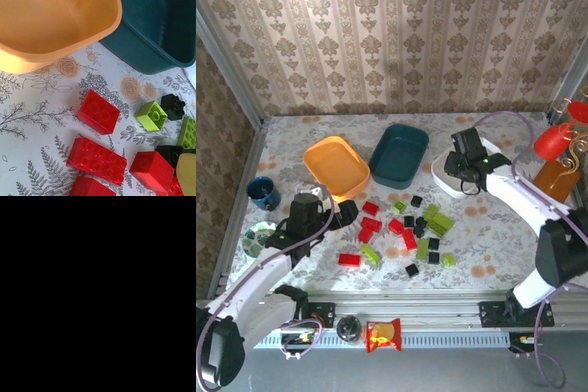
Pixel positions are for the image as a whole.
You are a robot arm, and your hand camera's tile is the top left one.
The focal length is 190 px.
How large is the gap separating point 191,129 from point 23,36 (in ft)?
0.988

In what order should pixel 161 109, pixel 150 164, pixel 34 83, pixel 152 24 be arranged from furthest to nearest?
1. pixel 152 24
2. pixel 161 109
3. pixel 150 164
4. pixel 34 83

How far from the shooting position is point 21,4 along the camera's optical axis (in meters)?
0.214

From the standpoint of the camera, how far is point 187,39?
31.8 centimetres

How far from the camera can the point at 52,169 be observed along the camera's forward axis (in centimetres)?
19.1

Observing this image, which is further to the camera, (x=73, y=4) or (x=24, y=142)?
(x=73, y=4)

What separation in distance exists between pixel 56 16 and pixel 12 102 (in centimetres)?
12.7

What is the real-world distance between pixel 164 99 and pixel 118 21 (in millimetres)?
167

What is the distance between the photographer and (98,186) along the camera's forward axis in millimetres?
183

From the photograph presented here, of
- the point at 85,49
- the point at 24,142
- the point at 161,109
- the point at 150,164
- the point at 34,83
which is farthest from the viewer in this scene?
the point at 161,109

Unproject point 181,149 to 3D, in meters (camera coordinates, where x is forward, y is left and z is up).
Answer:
(0.281, -0.118, -0.073)

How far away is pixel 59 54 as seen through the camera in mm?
153

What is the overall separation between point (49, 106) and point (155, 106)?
6.09 inches

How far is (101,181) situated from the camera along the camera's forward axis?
0.722 feet

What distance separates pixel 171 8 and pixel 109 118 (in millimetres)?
305

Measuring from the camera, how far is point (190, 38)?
1.028 ft

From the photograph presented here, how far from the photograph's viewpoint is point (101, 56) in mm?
273

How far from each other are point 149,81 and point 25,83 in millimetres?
203

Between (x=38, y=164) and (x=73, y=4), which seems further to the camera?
(x=73, y=4)

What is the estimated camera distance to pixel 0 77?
183 millimetres

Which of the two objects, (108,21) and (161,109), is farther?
(161,109)

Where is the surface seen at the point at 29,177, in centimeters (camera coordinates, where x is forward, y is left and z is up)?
(17.6, 6.6, -7.7)

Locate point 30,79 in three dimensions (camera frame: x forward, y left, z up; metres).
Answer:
(0.202, 0.074, 0.021)
